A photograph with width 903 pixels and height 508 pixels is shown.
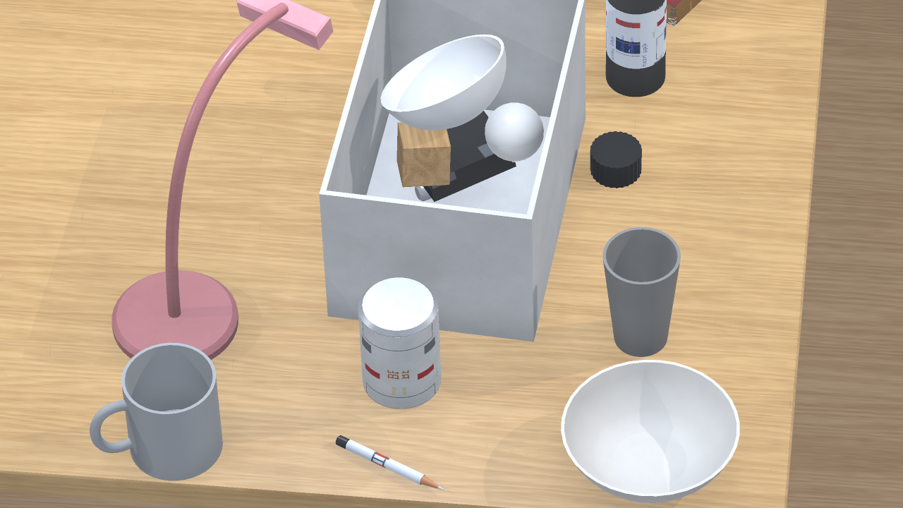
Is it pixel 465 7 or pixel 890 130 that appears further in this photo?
pixel 890 130

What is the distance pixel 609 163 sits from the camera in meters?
4.104

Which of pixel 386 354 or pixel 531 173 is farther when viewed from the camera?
pixel 531 173

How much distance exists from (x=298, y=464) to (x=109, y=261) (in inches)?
12.69

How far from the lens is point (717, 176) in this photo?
4127mm

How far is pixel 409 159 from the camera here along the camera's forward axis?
4013mm

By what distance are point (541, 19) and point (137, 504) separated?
1.149 m

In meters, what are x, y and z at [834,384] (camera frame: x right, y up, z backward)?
(0.465, -0.158, -5.098)

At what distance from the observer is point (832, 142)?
5.375 m

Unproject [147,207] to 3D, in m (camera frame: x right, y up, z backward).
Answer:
(-0.299, 0.046, -4.119)

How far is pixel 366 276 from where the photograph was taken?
396.2 centimetres

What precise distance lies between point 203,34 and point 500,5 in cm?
36.1

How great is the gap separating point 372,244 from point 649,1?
1.321 feet

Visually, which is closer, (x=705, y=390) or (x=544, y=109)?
(x=705, y=390)

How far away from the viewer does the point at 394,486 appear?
3870 millimetres

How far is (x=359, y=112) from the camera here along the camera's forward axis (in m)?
4.021

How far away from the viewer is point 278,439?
3911 mm
